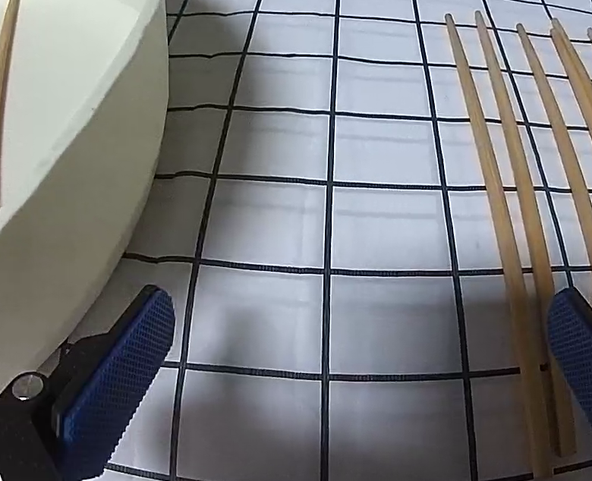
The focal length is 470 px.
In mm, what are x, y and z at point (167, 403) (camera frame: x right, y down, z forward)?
(-43, 55, 144)

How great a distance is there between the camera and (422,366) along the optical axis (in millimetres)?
149

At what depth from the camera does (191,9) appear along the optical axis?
0.814 ft

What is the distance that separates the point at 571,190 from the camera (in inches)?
7.01

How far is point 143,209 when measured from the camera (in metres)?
0.17

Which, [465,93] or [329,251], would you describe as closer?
[329,251]

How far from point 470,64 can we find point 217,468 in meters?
0.22

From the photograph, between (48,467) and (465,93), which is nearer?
(48,467)

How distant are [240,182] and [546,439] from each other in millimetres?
150

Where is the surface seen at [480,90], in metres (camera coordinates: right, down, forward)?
(0.091, -0.073, 0.210)

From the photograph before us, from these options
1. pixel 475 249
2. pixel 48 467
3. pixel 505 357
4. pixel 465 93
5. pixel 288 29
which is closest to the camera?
pixel 48 467

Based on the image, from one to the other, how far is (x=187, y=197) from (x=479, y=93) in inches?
5.78

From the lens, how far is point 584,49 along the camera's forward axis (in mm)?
227

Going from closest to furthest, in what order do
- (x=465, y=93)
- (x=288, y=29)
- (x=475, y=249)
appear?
(x=475, y=249), (x=465, y=93), (x=288, y=29)

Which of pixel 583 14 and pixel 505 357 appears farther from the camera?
pixel 583 14

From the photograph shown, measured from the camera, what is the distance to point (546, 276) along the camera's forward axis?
16.0 cm

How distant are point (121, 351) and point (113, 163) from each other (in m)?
0.06

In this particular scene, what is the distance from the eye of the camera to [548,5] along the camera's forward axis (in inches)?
9.83

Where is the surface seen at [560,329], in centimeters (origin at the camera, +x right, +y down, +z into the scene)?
(6.3, 2.4, 9.9)

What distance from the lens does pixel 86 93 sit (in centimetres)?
18.4

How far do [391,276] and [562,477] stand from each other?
0.10 m

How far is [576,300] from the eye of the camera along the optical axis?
96 millimetres

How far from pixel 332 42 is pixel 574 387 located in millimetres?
202
